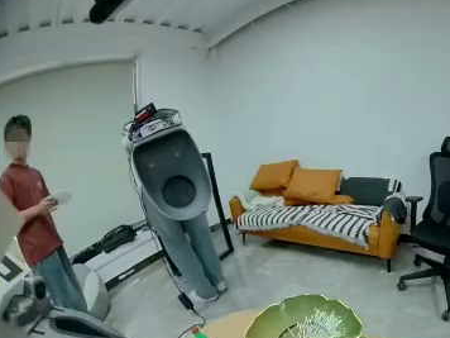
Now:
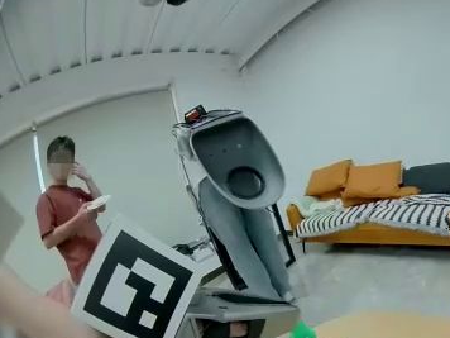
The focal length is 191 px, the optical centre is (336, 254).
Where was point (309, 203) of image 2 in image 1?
[251, 197]
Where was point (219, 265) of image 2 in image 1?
[158, 249]
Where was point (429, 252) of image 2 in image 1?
[352, 256]
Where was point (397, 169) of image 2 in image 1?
[336, 177]
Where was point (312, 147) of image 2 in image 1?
[264, 142]
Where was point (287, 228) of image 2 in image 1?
[228, 219]
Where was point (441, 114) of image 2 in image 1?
[385, 133]
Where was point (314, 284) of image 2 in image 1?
[247, 275]
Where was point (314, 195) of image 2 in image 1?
[258, 189]
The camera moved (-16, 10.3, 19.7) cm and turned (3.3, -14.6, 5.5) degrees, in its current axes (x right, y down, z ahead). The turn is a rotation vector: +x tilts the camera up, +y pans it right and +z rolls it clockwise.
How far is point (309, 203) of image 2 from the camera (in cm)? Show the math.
Match in image 1: (251, 197)
Lens distortion: too large to triangulate
Depth ≈ 205.9 cm
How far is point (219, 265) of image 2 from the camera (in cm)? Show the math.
Match in image 1: (158, 249)
Lens distortion: too large to triangulate
Depth ≈ 229.2 cm
